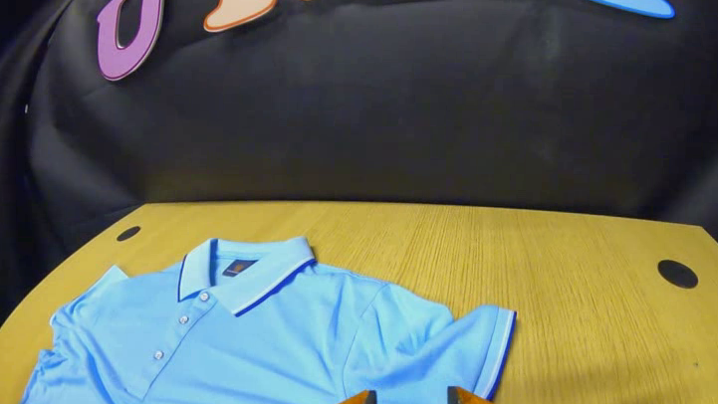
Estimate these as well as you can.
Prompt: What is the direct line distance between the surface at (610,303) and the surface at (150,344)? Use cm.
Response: 43.5

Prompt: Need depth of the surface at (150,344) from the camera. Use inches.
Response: 9.0

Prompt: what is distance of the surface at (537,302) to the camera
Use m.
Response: 0.232

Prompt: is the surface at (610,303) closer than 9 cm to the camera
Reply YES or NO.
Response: NO

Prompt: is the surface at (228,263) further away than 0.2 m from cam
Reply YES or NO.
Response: YES

